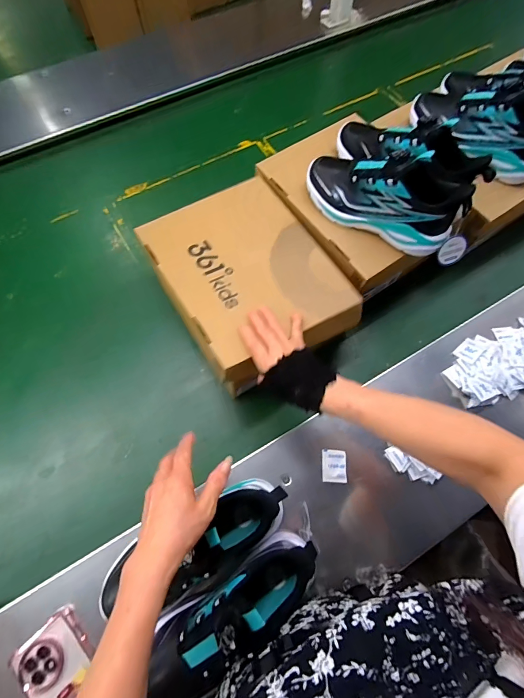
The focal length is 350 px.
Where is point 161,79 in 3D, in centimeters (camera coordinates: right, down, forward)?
(-55.5, -149.1, 194.6)

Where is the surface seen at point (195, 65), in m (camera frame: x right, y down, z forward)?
(-0.409, -1.759, 2.182)

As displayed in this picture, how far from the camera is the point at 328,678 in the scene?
22.2cm

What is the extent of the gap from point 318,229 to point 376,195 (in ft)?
0.342

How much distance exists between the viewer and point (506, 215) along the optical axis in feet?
2.021

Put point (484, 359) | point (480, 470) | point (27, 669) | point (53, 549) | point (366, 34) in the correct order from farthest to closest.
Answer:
point (366, 34)
point (484, 359)
point (53, 549)
point (27, 669)
point (480, 470)

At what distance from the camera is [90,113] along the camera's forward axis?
1903 millimetres

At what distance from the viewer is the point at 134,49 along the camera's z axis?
69.43 inches

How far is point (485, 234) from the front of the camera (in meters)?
0.613

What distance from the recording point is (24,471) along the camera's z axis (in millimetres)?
541

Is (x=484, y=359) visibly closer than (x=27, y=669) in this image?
No

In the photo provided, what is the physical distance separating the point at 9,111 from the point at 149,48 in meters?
0.891

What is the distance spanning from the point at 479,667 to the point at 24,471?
0.596 meters

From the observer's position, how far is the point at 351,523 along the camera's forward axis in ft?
2.232

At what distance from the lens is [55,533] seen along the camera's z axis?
1.674 ft

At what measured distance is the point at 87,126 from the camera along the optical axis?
0.876 m

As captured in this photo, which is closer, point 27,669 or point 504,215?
point 27,669

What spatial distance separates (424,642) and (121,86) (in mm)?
2393

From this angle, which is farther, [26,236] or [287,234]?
[26,236]

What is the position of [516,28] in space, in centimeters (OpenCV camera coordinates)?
(78.1, -98.3, 108.0)

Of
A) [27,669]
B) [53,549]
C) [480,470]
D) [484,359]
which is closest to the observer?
[480,470]

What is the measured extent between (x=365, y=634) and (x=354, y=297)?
40.5cm

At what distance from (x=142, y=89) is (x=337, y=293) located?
204.4 cm
